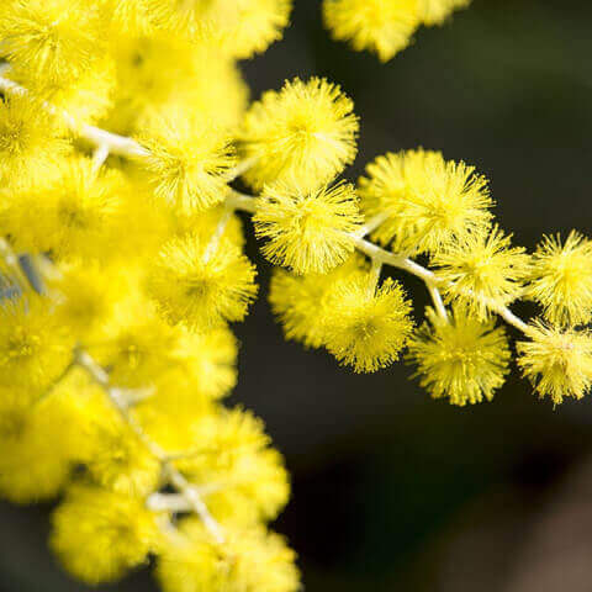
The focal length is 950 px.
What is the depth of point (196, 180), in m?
0.063
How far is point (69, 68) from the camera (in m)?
0.062
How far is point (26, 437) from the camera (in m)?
0.079
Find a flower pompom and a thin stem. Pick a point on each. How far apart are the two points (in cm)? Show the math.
Flower pompom: pixel (423, 200), depth: about 6.3 cm
Thin stem: pixel (149, 444), depth: about 7.6 cm
Difference in the image plane: about 2.7 cm
Depth difference = 7.6 - 6.3 = 1.3 cm
Distance = sqrt(difference in the image plane^2 + depth difference^2) = sqrt(2.7^2 + 1.3^2) = 3.0 cm
